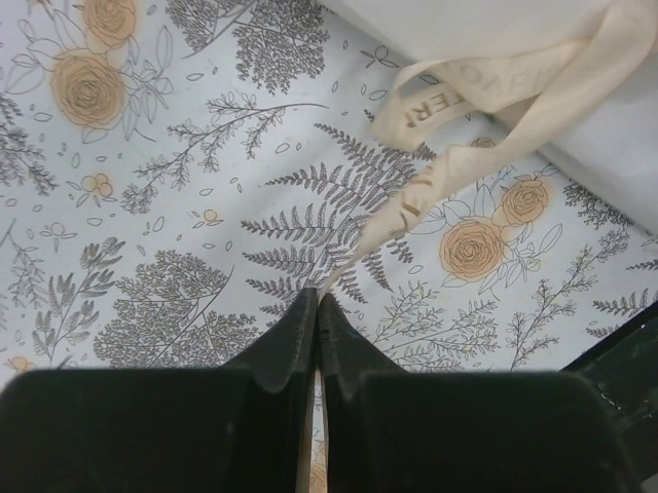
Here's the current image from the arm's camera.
What is the distance between the camera and the spot at x=353, y=251, in meters? Format: JSON
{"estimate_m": 0.25}

i need the depth for the cream ribbon located at x=483, y=87
In meters, please. Format: JSON
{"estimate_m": 0.16}

Which one is more in the foreground, the spot at x=502, y=334 or the spot at x=117, y=148? Format: JSON
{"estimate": "spot at x=117, y=148"}

Range to the spot at x=312, y=261, in meters? Format: JSON
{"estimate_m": 0.25}

Measure how far the spot at x=130, y=229 and the cream ribbon located at x=483, y=87 are from each other. In meters, please. Format: JSON
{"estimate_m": 0.21}

